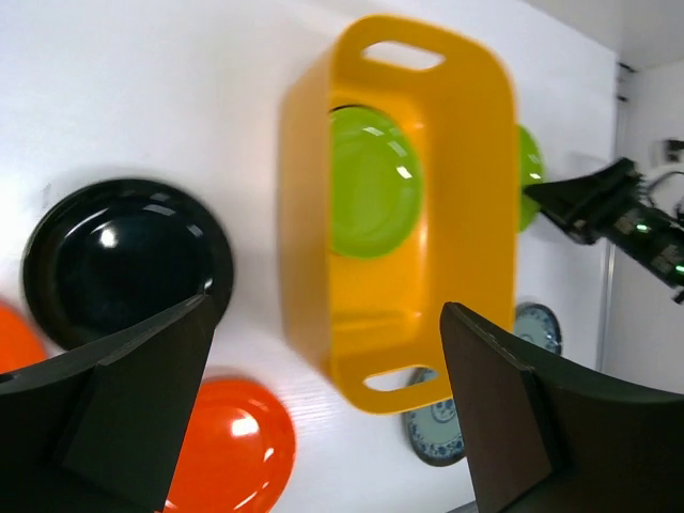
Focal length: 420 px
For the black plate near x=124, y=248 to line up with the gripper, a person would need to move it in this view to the right.
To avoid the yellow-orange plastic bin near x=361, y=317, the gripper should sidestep left.
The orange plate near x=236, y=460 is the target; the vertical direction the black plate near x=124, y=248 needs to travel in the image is down.
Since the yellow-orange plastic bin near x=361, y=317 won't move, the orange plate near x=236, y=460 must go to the right in the image to meet it.
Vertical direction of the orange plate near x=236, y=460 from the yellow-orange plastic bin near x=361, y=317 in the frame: down
